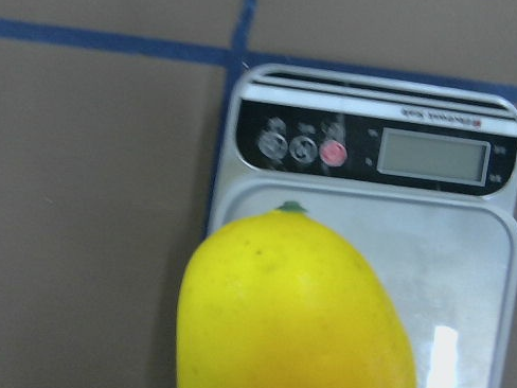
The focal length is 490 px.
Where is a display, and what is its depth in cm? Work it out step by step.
Position in the image: (433, 156)
Opposite edges: (379, 150), (486, 164)
Size in pixels = √((486 - 379)² + (164 - 150)²) = 108 px
Actual size ≈ 5.4 cm
Distance from the camera = focal length · actual size / size in pixels = 490 · 5.4 / 108 = 24.5 cm
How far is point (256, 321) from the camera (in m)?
0.141
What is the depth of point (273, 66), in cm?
22.9
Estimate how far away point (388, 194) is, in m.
0.223
